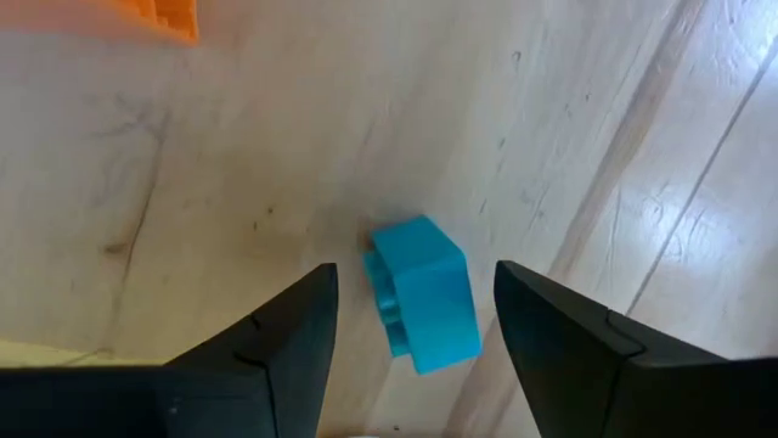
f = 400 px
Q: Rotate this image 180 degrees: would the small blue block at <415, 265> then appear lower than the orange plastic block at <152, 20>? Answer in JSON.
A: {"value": "no"}
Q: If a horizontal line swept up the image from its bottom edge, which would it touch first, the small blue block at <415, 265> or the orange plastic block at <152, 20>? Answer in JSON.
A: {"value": "the small blue block"}
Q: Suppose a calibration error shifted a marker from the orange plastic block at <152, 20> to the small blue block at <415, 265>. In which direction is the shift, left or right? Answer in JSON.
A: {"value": "right"}
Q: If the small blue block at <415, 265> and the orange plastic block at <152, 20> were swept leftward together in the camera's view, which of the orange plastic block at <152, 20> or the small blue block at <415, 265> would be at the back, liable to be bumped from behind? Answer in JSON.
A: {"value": "the small blue block"}
